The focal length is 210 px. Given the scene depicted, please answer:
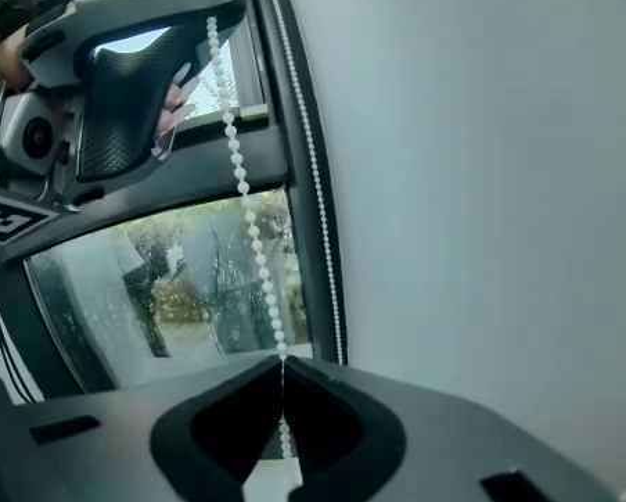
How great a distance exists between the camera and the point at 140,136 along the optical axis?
0.240ft

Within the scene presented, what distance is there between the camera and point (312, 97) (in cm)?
18.3

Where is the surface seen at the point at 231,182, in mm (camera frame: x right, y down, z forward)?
(-98, -85, 238)

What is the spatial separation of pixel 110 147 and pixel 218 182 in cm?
17.4

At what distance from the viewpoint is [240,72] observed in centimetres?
19.7

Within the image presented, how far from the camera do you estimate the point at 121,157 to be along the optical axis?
71 mm

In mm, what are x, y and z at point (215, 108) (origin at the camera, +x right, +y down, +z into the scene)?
(-111, -170, 204)

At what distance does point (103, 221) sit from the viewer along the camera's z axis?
218 mm

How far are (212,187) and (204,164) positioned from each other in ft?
0.104

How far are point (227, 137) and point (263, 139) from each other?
4.4 centimetres

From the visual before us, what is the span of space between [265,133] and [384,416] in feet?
0.906

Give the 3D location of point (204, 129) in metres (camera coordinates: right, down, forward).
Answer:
(-0.126, -0.147, 0.209)

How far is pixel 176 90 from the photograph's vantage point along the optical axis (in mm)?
78

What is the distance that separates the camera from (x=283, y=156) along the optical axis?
241mm

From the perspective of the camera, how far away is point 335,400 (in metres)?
0.067

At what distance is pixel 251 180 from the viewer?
24.5cm

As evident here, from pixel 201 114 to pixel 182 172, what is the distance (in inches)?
2.99
